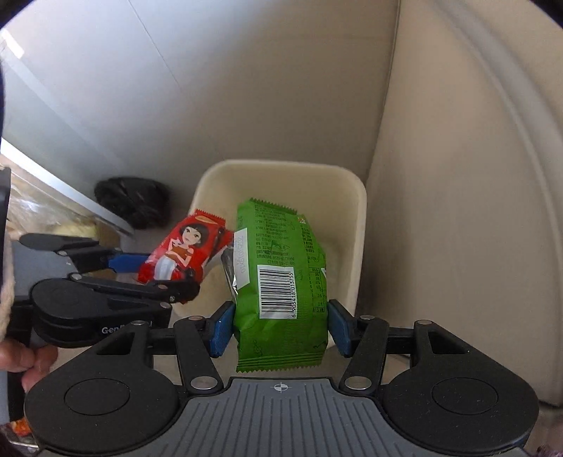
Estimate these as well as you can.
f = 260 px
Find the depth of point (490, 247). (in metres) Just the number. 0.122
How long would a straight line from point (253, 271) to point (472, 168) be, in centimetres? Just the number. 15.7
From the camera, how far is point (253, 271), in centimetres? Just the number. 11.7
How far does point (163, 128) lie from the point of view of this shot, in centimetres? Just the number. 43.9
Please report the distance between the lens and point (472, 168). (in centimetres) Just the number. 14.1
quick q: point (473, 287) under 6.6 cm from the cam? No.
